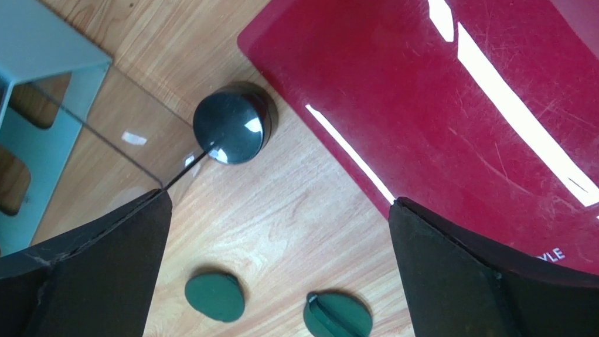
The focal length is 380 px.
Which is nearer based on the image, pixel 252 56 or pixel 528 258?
pixel 528 258

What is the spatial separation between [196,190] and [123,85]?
91 millimetres

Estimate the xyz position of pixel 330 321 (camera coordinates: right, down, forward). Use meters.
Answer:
(0.024, 0.117, 0.291)

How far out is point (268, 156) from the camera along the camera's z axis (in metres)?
0.26

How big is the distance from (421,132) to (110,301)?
0.19 metres

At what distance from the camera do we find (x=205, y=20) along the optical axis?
0.23 meters

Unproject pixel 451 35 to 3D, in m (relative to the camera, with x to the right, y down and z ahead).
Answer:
(0.081, -0.071, 0.204)

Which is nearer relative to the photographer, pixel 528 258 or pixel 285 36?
pixel 528 258

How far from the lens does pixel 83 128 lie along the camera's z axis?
27.9 cm

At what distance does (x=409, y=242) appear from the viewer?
0.411 feet

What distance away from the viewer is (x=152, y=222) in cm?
13.1

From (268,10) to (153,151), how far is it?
0.436ft

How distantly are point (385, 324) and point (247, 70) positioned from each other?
214 mm

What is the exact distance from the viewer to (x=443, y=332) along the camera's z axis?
0.332 ft

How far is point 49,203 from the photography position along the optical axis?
1.045ft

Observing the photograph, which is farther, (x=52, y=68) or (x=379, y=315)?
(x=379, y=315)

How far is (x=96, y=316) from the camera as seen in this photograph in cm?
9.2
